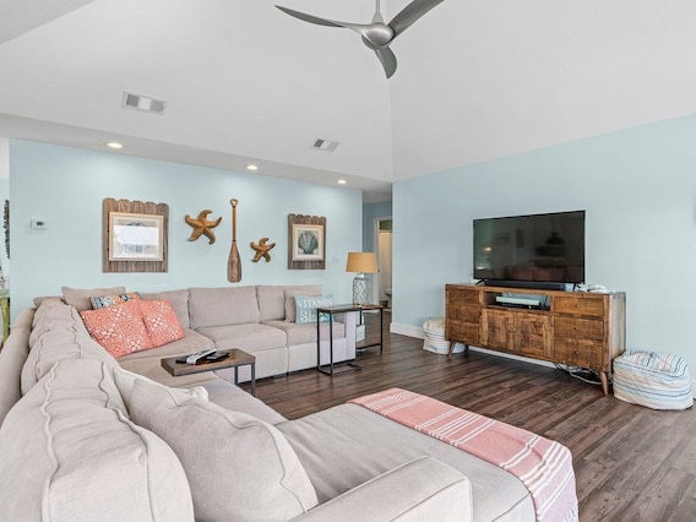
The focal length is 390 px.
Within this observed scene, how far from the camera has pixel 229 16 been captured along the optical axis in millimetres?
3187

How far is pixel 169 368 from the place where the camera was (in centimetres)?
266

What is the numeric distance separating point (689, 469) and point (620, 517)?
80 centimetres

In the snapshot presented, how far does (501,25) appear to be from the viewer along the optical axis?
3.32 metres

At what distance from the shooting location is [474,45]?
3598 millimetres

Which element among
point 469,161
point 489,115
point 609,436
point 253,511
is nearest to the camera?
point 253,511

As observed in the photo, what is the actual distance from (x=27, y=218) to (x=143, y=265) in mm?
1185

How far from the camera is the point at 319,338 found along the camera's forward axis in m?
4.35

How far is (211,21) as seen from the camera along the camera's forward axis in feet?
10.4

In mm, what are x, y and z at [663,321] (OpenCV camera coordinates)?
(2969, 570, 3550)

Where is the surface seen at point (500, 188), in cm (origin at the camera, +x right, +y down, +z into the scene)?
(194, -93, 487)

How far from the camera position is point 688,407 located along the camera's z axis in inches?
124

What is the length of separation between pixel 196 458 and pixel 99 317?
9.85ft

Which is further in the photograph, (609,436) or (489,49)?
(489,49)

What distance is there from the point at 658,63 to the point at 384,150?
309cm

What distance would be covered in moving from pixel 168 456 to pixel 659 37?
161 inches

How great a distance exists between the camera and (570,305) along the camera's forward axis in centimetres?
369

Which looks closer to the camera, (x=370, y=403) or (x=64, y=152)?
(x=370, y=403)

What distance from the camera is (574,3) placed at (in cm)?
294

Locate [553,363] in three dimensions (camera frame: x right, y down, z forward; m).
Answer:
(2.24, 1.12, 4.16)

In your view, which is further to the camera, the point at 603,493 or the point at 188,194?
the point at 188,194

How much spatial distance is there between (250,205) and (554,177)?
3.98 meters

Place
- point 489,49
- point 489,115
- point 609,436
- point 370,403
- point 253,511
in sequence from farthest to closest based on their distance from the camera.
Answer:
point 489,115 → point 489,49 → point 609,436 → point 370,403 → point 253,511
